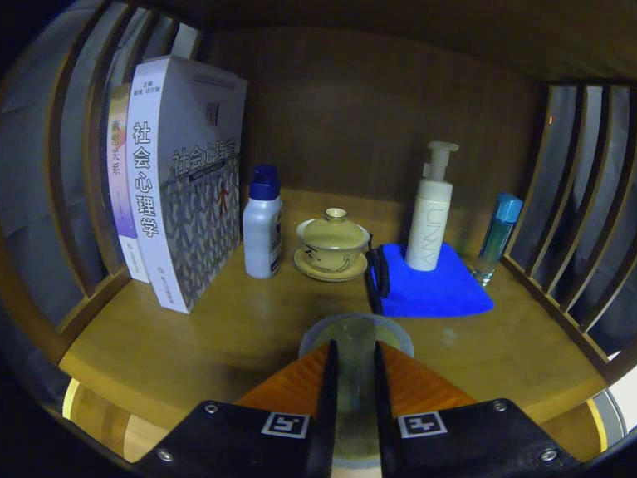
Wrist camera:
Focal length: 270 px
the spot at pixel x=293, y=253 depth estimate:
36.5 cm
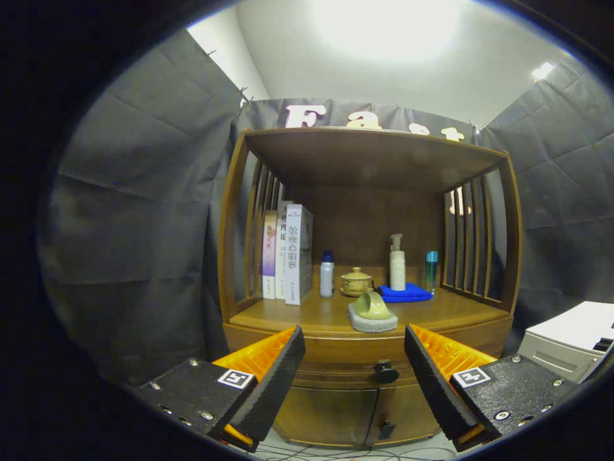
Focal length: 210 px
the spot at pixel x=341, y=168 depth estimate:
50.4 cm
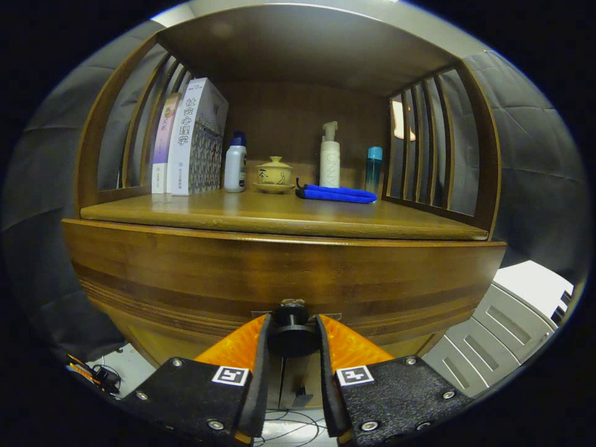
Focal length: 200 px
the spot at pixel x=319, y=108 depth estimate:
45.9 cm
